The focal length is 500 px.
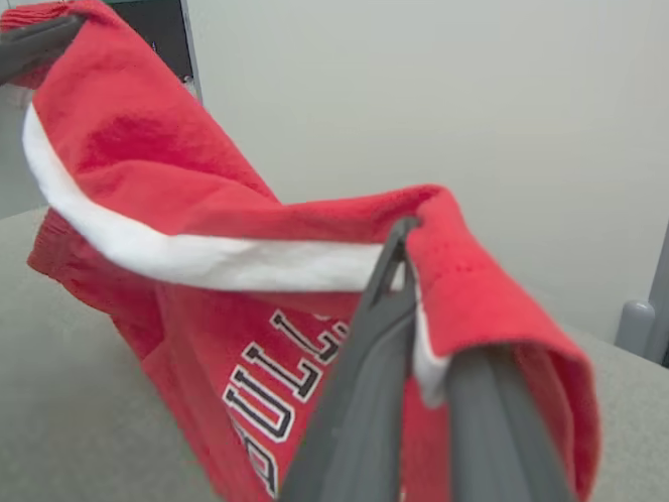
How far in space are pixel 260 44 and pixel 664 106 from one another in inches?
28.29

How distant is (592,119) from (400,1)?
1.052 feet

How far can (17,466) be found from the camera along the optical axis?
295mm

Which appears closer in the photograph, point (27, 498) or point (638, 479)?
point (638, 479)

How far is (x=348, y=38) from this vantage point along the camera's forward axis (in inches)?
30.22

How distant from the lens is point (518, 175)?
633 millimetres

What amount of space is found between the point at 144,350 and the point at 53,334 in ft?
0.377

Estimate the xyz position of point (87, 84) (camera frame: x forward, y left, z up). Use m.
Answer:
(0.198, 0.091, 0.063)

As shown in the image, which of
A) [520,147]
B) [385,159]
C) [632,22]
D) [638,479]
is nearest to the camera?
[638,479]

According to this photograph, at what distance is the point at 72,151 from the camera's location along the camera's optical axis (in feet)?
0.609

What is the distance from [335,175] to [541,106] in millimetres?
437

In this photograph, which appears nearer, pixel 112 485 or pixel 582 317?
pixel 112 485

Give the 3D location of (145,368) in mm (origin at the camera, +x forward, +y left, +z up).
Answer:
(316, 106, -66)

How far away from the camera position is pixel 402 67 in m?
0.708

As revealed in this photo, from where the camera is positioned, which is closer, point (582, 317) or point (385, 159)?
point (582, 317)

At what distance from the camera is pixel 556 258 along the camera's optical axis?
641 millimetres

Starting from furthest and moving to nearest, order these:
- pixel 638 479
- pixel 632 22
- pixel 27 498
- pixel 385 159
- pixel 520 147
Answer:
pixel 385 159, pixel 520 147, pixel 632 22, pixel 27 498, pixel 638 479

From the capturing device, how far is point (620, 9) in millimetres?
459

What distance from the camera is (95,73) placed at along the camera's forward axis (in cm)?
20.0

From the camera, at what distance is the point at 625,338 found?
60.3 centimetres

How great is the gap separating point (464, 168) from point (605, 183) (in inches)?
8.05

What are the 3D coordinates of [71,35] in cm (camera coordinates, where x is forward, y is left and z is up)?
(21.2, 10.5, 8.7)

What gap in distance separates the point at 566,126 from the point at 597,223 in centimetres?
13.0
